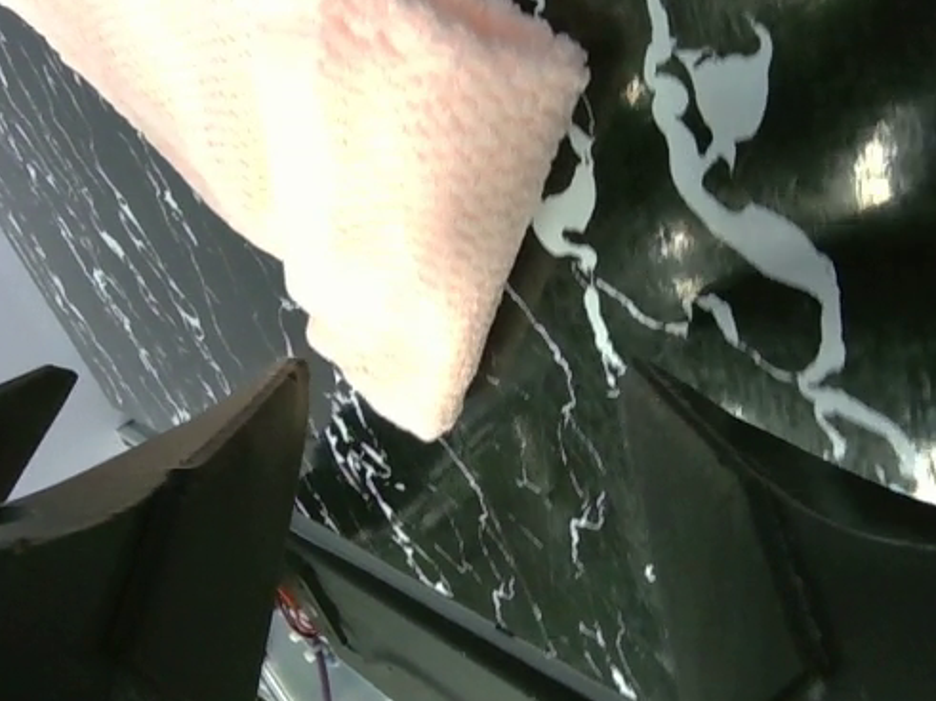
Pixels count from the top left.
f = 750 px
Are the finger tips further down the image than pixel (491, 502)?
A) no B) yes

A

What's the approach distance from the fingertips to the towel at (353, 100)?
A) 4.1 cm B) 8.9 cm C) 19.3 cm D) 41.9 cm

A

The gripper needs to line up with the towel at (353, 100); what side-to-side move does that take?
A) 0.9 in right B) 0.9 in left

B

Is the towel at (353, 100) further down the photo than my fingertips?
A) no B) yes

A

